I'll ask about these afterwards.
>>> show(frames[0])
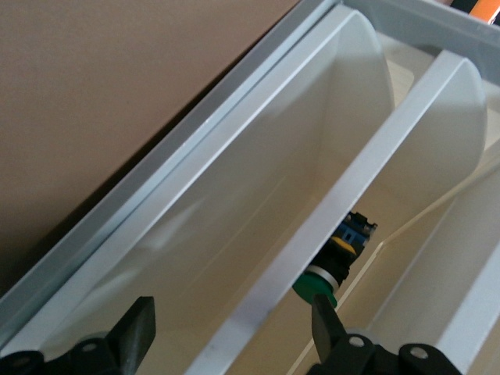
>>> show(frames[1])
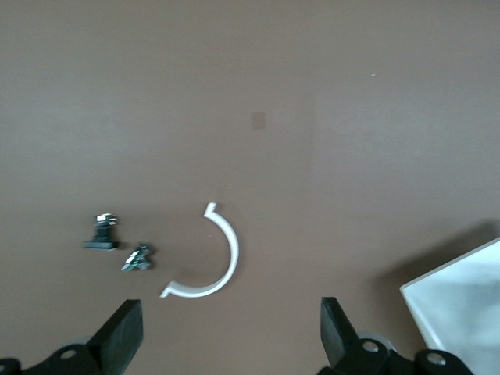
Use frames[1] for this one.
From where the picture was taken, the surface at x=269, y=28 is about 0.52 m away.
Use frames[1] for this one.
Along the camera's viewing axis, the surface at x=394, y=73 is 0.52 m out.
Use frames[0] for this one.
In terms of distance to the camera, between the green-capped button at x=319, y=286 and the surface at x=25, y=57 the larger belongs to the green-capped button at x=319, y=286.
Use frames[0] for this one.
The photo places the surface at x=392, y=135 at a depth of 0.15 m.
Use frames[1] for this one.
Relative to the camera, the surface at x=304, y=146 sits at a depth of 0.54 m.
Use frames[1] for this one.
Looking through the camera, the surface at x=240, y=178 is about 0.54 m away.
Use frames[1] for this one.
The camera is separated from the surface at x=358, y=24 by 0.51 m.
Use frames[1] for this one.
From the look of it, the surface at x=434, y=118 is 0.52 m from the camera.
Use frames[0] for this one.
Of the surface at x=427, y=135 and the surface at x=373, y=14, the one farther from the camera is the surface at x=427, y=135.
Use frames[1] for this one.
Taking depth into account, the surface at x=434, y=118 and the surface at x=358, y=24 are 0.21 m apart.
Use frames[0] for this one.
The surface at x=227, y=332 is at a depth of 0.12 m.
